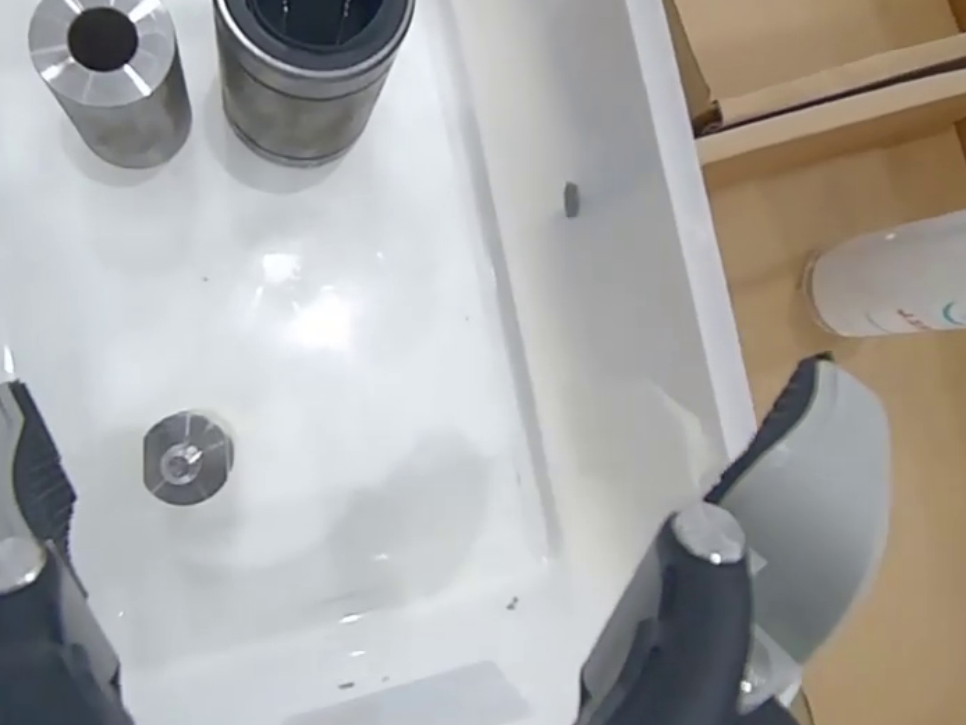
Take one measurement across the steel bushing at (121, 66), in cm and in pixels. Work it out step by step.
True size ≈ 3.6 cm
Opposite edges: (60, 105), (176, 33)
Size in the image = √((176 − 60)² + (105 − 33)²) = 137 px
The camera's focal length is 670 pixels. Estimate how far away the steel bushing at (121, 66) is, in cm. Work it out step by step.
Depth = focal length × true size / size in the image = 670 × 3.6 / 137 = 17.6 cm
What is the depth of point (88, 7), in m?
0.176
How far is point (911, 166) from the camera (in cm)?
27.7
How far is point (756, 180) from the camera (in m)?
0.259
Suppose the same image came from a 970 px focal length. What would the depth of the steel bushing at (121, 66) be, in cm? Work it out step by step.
Depth = focal length × true size / size in the image = 970 × 3.6 / 137 = 25.5 cm
